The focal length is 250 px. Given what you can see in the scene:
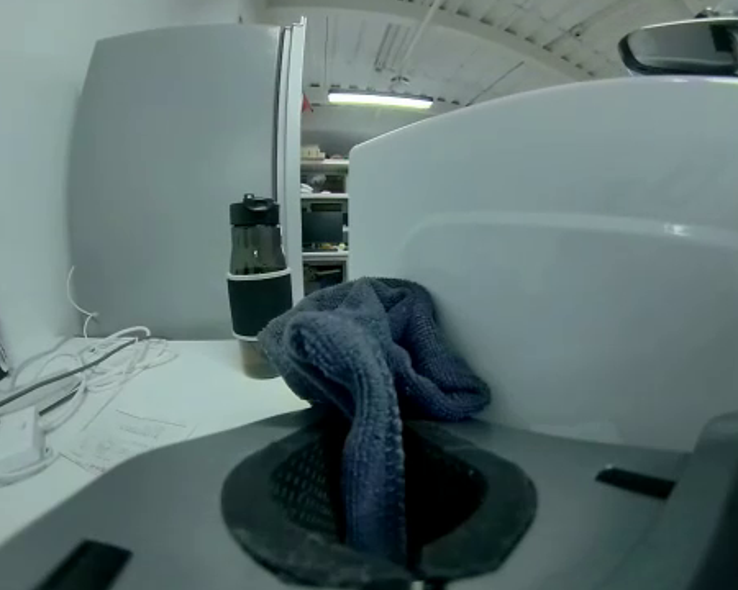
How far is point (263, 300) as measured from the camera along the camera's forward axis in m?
0.318

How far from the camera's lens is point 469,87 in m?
2.452

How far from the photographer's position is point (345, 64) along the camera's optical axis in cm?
212.6

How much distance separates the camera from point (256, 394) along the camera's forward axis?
1.011ft

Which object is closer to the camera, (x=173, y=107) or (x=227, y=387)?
(x=227, y=387)

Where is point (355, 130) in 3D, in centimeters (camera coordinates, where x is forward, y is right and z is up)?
(307.1, -19.2, 231.1)

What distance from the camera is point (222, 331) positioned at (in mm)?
512

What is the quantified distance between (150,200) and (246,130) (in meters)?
0.256

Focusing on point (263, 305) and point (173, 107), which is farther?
point (173, 107)

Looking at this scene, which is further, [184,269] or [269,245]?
[184,269]

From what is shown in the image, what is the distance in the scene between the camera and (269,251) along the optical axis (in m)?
0.323

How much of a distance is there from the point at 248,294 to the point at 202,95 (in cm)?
47.5

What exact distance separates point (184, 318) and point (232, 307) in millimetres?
272

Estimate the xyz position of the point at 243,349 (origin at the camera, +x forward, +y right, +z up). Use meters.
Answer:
(0.335, -0.182, -0.081)

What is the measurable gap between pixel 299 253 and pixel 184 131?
0.372 m

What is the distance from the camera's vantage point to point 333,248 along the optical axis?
2.791 m

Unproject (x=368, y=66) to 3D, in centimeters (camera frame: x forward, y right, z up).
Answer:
(215.2, -0.3, 255.1)

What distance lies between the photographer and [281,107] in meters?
0.447

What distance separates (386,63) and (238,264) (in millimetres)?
3074

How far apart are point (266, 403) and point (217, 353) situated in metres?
0.195

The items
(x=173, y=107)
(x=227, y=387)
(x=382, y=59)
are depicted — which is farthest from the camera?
(x=382, y=59)

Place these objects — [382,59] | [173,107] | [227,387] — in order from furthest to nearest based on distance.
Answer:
[382,59] > [173,107] > [227,387]

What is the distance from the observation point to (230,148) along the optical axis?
17.11 inches
